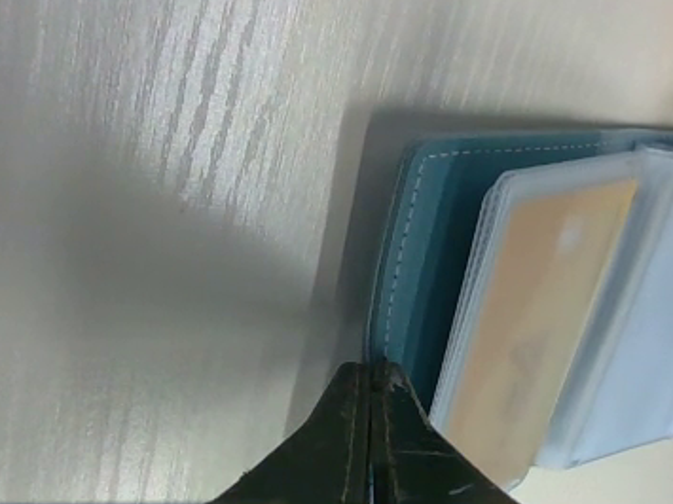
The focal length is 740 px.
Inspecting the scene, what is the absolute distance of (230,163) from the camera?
12.6 centimetres

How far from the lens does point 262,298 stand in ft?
0.46

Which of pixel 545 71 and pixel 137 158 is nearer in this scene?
pixel 137 158

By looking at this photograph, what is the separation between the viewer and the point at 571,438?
19.3cm

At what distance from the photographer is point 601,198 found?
15.5cm

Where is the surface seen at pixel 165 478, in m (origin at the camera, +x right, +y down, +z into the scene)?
(-0.034, 0.046, 0.149)

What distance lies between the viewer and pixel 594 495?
248 millimetres

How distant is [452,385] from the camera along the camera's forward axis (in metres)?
0.15

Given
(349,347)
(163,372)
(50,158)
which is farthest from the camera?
(349,347)

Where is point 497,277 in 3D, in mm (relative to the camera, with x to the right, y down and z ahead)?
(32, 5, 144)

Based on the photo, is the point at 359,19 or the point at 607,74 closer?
the point at 359,19

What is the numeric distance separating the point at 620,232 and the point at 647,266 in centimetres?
1.8

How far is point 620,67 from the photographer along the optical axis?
0.538ft

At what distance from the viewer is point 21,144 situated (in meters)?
0.11

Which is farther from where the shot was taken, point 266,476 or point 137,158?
point 137,158

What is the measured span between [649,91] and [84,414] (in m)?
0.14

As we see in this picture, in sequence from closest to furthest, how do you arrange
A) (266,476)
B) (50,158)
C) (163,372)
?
(266,476) < (50,158) < (163,372)

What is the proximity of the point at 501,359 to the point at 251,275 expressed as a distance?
0.06m

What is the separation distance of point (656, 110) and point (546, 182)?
2.19 inches

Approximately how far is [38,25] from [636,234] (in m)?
0.13

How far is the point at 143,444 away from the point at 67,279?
0.04 m

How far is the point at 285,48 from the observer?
12.2cm

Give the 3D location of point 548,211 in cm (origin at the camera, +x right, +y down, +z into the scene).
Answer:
(4.2, -0.8, 14.4)
